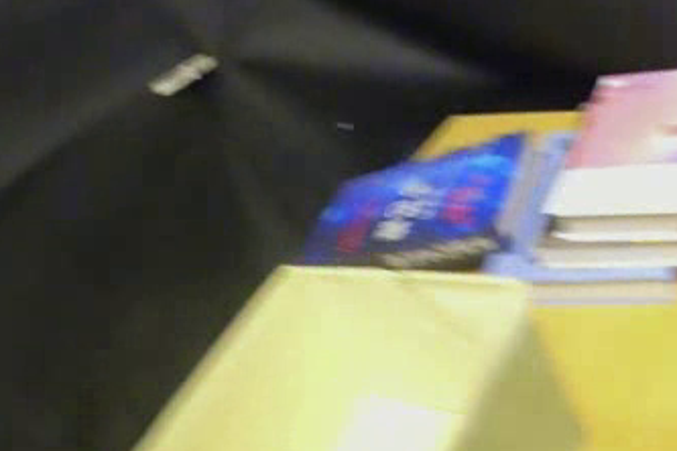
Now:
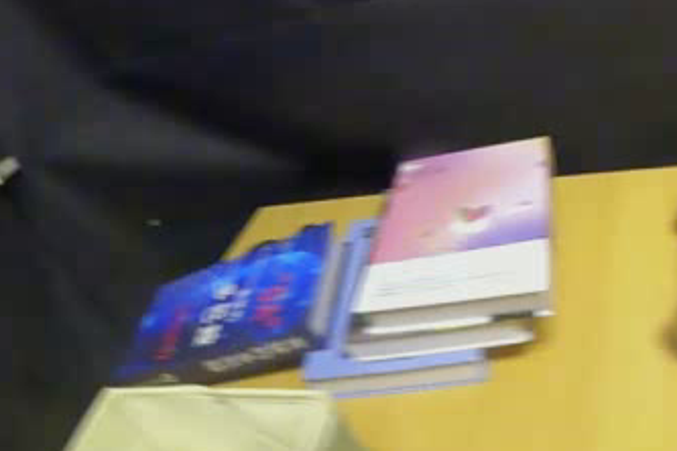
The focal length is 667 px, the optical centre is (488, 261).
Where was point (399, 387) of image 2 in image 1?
[585, 298]
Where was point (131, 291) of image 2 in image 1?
[316, 187]
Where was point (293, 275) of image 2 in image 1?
[488, 178]
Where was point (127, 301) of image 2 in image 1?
[310, 196]
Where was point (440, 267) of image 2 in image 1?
[640, 177]
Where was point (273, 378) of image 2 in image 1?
[459, 275]
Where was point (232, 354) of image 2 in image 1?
[416, 250]
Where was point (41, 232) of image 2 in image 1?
[231, 129]
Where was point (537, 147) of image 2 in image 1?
out of view
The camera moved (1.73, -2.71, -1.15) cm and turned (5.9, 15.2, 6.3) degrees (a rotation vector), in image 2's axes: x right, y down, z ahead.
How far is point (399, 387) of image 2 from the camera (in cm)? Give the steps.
In image 1: (585, 298)
Lens distortion: too large to triangulate
Estimated depth ≈ 57.6 cm
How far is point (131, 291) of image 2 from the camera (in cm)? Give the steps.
In image 1: (316, 187)
Lens distortion: too large to triangulate
Estimated depth ≈ 99.9 cm
